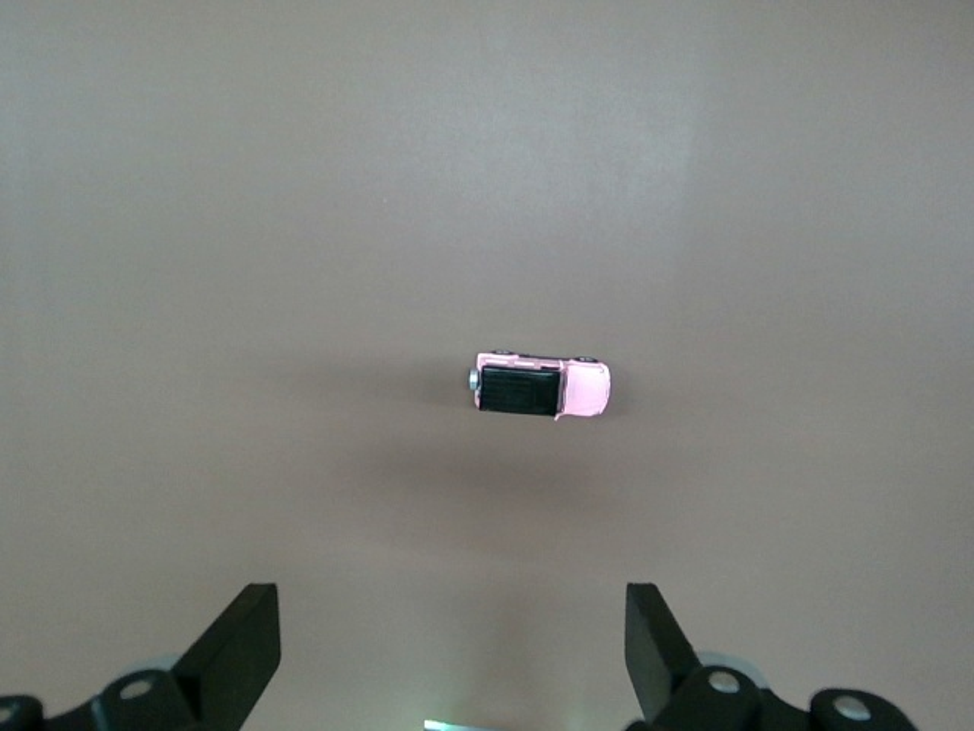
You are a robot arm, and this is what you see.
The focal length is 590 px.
What is the distance that the fingertips are from the toy?
It measures 14.9 inches.
